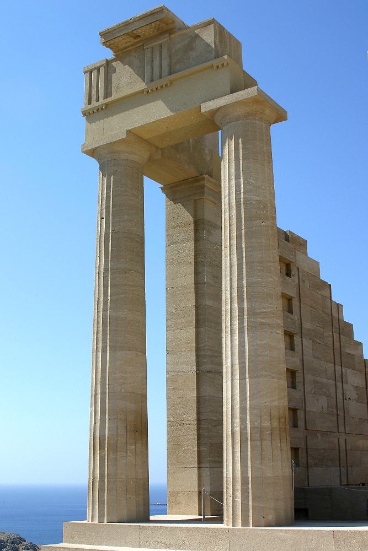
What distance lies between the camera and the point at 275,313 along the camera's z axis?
2484cm

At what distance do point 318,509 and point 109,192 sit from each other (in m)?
17.1

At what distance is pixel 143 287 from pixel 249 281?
6.54m

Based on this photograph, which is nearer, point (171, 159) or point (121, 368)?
point (121, 368)

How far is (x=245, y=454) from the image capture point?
23406mm

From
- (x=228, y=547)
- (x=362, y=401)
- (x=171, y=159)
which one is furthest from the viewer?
(x=362, y=401)

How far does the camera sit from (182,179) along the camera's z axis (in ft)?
116

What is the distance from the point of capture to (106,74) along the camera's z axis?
32.6 metres

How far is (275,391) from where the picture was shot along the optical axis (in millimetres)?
24000

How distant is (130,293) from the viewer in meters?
29.0

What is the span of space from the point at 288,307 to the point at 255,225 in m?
11.2

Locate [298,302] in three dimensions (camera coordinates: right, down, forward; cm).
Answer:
(623, 145, 3644)

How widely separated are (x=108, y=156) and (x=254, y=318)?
11.4 m

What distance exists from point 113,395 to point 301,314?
13.0m

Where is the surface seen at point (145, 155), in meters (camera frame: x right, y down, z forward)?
(-1.80, -5.67, 31.72)

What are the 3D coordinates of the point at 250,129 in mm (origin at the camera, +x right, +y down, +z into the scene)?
(2658, -5882, 26953)

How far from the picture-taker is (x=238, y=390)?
24031 millimetres

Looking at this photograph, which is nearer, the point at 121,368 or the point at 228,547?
the point at 228,547

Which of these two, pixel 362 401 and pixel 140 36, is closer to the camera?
pixel 140 36

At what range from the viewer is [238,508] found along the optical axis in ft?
75.6

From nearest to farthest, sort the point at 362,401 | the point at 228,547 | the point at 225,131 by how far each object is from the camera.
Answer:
the point at 228,547 < the point at 225,131 < the point at 362,401

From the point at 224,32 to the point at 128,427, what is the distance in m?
17.6

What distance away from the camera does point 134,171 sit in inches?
1220
